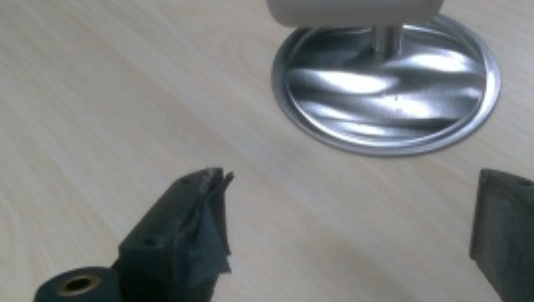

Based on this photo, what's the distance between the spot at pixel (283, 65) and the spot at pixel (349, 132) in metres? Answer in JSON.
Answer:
{"answer_m": 0.072}
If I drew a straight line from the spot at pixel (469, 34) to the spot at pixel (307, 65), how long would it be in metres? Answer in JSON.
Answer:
{"answer_m": 0.116}
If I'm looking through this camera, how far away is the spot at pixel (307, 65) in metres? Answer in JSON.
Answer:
{"answer_m": 0.287}
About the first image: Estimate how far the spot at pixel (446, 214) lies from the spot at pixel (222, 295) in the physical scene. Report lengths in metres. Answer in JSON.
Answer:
{"answer_m": 0.120}
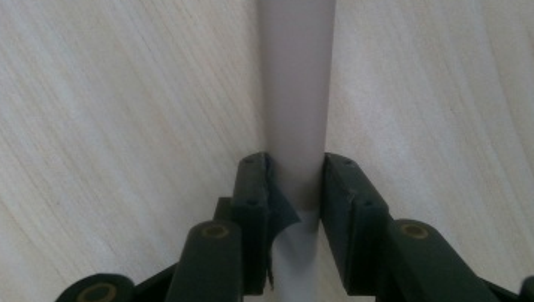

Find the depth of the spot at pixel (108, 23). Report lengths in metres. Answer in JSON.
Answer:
{"answer_m": 0.107}
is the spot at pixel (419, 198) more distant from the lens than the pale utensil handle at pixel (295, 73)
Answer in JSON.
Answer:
{"answer": true}
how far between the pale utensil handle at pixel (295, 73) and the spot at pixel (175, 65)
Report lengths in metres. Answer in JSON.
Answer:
{"answer_m": 0.047}
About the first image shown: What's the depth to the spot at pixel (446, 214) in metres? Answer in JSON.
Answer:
{"answer_m": 0.214}
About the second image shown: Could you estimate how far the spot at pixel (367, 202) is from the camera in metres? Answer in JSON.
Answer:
{"answer_m": 0.073}
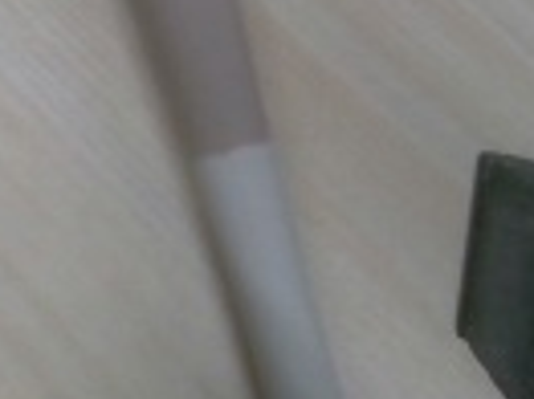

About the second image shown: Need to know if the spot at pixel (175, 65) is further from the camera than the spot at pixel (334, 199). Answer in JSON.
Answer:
{"answer": true}
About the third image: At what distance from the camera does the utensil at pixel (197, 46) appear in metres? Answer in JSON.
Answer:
{"answer_m": 0.186}
